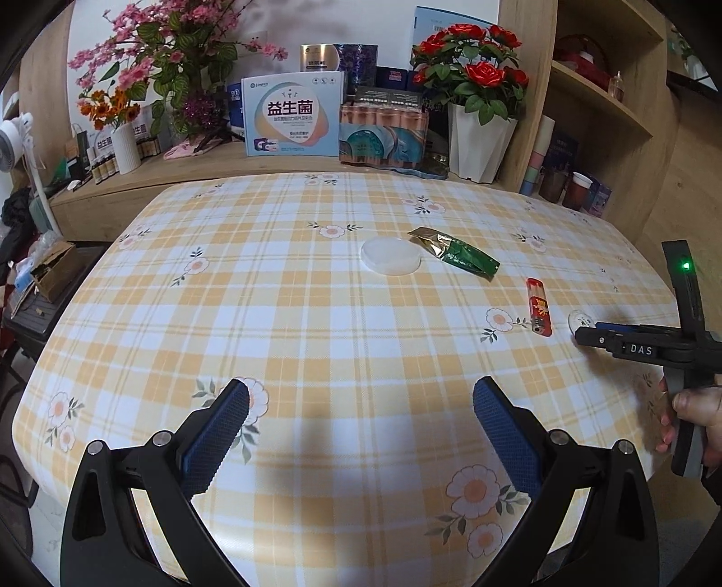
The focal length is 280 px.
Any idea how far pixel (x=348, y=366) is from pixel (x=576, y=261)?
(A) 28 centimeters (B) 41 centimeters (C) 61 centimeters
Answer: (B) 41 centimeters
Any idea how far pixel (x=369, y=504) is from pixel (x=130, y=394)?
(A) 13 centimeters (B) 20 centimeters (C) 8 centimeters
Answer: (B) 20 centimeters
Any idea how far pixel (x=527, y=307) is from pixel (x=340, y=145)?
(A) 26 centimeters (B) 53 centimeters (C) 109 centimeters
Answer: (B) 53 centimeters
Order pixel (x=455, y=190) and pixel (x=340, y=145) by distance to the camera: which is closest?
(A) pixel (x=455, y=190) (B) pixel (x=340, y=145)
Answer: (A) pixel (x=455, y=190)
